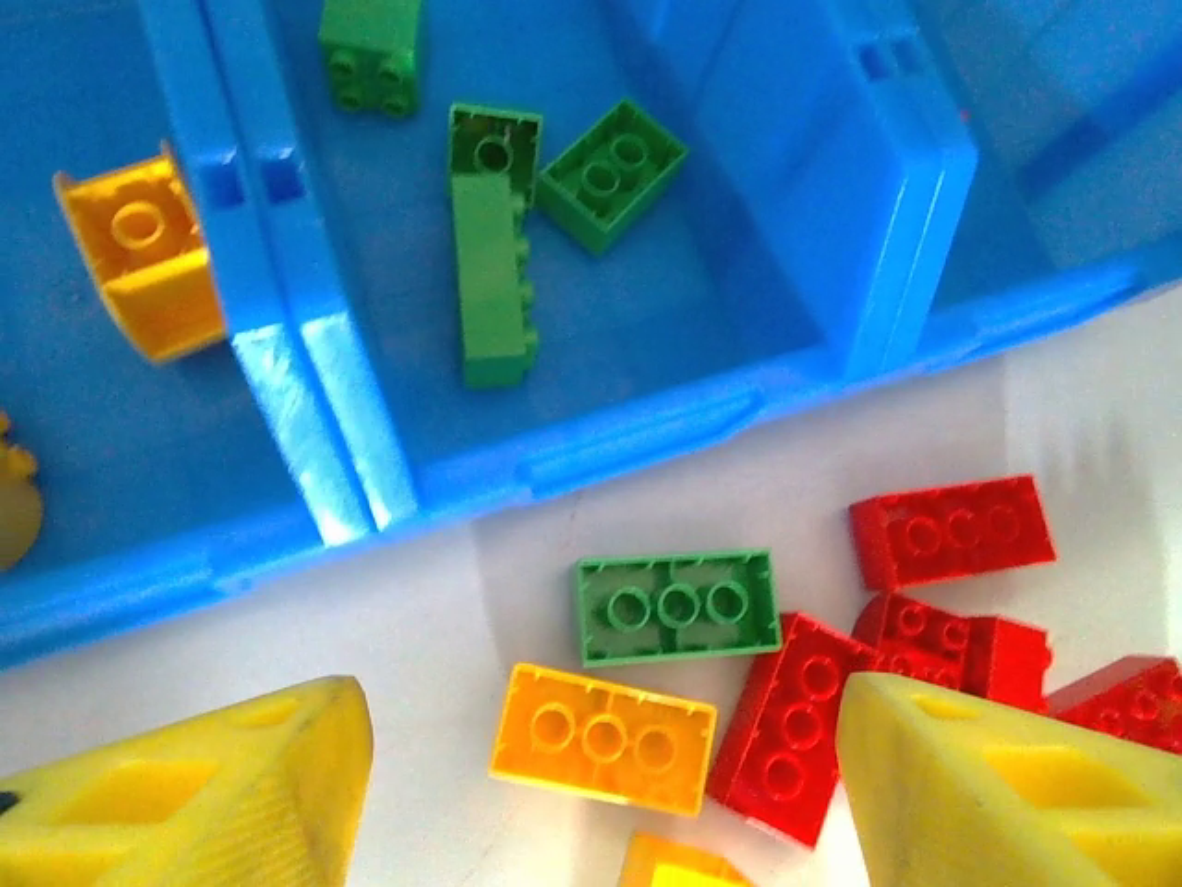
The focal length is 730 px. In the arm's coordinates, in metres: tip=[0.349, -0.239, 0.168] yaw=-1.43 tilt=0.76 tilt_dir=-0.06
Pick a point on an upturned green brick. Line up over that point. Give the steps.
Upturned green brick: at (676, 607)
Where the gripper would land: (523, 683)
Offset right in the picture ≈ 0.049 m
Offset up in the picture ≈ 0.022 m
Picture right, in the arm's axes = (cos(yaw), sin(yaw)) = (cos(-1.43), sin(-1.43)) = (0.140, -0.990)
Picture up, in the arm's axes = (-sin(yaw), cos(yaw)) = (0.990, 0.140)
Move = offset right × picture right + offset up × picture up = 0.049 × (0.140, -0.990) + 0.022 × (0.990, 0.140) = (0.029, -0.045) m
Target = tip + move = (0.349, -0.239) + (0.029, -0.045) = (0.378, -0.284) m
Distance to move = √(0.029² + (-0.045)²) = 0.054 m
Already lined up (within 0.02 m)? 0.054 ≥ 0.02, so no
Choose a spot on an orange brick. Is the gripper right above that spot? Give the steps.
Orange brick: at (603, 738)
Where the gripper would land: (523, 683)
Offset right in the picture ≈ 0.024 m
Offset up in the picture ≈ -0.016 m
Picture right, in the arm's axes = (cos(yaw), sin(yaw)) = (cos(-1.43), sin(-1.43)) = (0.140, -0.990)
Picture up, in the arm's axes = (-sin(yaw), cos(yaw)) = (0.990, 0.140)
Move = offset right × picture right + offset up × picture up = 0.024 × (0.140, -0.990) + (-0.016) × (0.990, 0.140) = (-0.012, -0.026) m
Target = tip + move = (0.349, -0.239) + (-0.012, -0.026) = (0.337, -0.265) m
Distance to move = √((-0.012)² + (-0.026)²) = 0.029 m
Lined up (within 0.02 m)? 0.029 ≥ 0.02, so no
